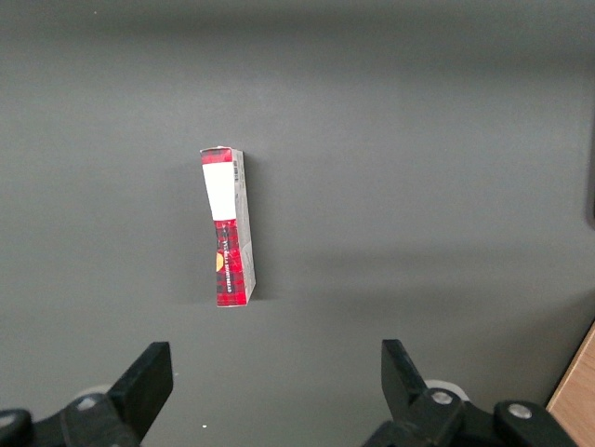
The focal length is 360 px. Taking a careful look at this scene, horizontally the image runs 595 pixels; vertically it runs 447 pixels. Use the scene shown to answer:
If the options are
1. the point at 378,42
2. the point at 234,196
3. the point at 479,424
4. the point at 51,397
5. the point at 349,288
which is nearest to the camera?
the point at 479,424

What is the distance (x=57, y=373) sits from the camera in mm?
586

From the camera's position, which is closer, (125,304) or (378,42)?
(378,42)

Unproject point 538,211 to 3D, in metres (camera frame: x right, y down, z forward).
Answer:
(0.354, -0.025, 0.532)

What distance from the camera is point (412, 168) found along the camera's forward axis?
1.703ft

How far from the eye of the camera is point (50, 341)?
57.3cm

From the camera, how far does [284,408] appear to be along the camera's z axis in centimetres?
60.0

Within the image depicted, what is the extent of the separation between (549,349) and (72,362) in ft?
2.54

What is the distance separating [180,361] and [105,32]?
0.51 metres

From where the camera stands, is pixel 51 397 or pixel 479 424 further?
pixel 51 397

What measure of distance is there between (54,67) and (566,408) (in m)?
0.91

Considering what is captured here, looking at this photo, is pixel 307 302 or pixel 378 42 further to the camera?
pixel 307 302

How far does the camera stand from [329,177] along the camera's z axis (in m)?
0.52

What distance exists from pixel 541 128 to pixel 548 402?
1.540 ft

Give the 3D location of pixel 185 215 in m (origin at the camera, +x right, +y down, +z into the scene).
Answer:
(-0.170, -0.019, 0.533)

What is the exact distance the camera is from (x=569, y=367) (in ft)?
1.89

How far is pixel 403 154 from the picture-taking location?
51.5 cm

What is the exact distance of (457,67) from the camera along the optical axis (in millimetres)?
492

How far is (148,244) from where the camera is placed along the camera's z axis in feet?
1.78

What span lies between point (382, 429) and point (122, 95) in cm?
54.8

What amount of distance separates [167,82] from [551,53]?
52.8cm

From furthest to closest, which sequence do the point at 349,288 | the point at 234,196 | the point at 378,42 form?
the point at 349,288 → the point at 378,42 → the point at 234,196

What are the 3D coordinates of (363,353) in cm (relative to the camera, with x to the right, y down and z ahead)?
(10.3, 20.2, 58.1)
